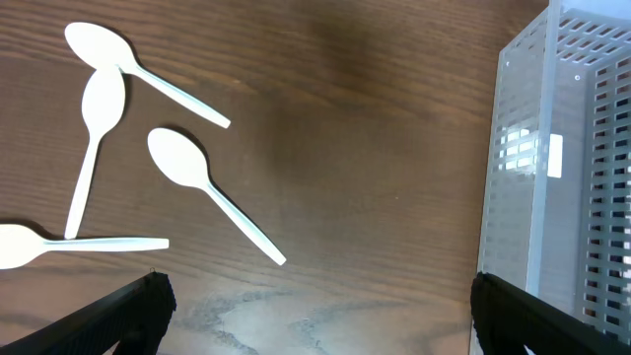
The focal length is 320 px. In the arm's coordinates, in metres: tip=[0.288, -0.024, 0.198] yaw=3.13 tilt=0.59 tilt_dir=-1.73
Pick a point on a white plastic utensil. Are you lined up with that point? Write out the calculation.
White plastic utensil: at (25, 246)
Where the gripper would land: (295, 242)
Offset right in the image ≈ -0.238 m
Offset up in the image ≈ -0.004 m
Image right, in the arm's axes = (cos(yaw), sin(yaw)) = (cos(3.13), sin(3.13)) = (-1.000, 0.012)
Image up, in the arm's axes = (-sin(yaw), cos(yaw)) = (-0.012, -1.000)
Move = offset right × image right + offset up × image up = -0.238 × (-1.000, 0.012) + (-0.004) × (-0.012, -1.000) = (0.238, 0.001) m
Target = tip + move = (0.288, -0.024) + (0.238, 0.001) = (0.526, -0.023) m
Distance to move = √(0.238² + 0.001²) = 0.238 m
Lined up (within 0.02 m)? 0.238 ≥ 0.02, so no
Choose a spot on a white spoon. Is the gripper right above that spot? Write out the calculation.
White spoon: at (178, 157)
Where the gripper would land: (295, 242)
Offset right in the image ≈ -0.110 m
Offset up in the image ≈ 0.078 m
Image right, in the arm's axes = (cos(yaw), sin(yaw)) = (cos(3.13), sin(3.13)) = (-1.000, 0.012)
Image up, in the arm's axes = (-sin(yaw), cos(yaw)) = (-0.012, -1.000)
Move = offset right × image right + offset up × image up = -0.110 × (-1.000, 0.012) + 0.078 × (-0.012, -1.000) = (0.109, -0.079) m
Target = tip + move = (0.288, -0.024) + (0.109, -0.079) = (0.397, -0.103) m
Distance to move = √(0.109² + (-0.079)²) = 0.135 m
Lined up (within 0.02 m)? 0.135 ≥ 0.02, so no
